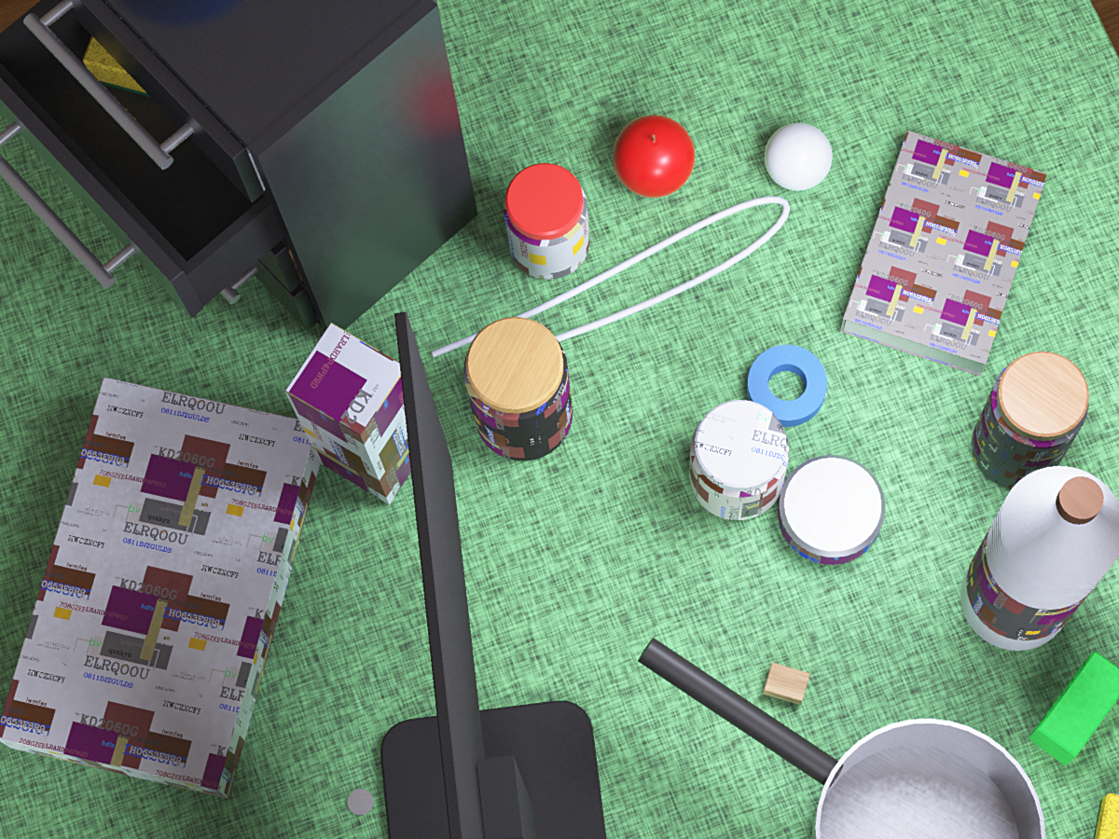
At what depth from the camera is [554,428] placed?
1902 millimetres

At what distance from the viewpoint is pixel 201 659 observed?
6.133 ft

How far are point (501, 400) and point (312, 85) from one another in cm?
31.3

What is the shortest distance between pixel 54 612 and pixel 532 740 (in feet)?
1.287

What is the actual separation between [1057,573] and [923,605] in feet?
0.834

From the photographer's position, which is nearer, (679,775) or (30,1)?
(679,775)

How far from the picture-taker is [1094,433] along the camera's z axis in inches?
76.73

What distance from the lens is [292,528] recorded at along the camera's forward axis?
191.0cm

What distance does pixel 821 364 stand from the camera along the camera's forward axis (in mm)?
1955

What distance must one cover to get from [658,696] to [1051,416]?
1.254ft

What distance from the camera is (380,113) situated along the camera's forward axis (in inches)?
67.63

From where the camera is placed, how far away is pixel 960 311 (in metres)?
1.949

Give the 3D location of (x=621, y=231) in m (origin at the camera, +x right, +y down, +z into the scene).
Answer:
(0.053, -0.159, 2.016)

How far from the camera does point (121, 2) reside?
166.1 cm

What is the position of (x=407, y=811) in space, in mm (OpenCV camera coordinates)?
(-119, 309, 1871)

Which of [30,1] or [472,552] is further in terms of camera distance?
[30,1]

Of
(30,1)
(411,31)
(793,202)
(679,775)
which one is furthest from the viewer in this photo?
(30,1)
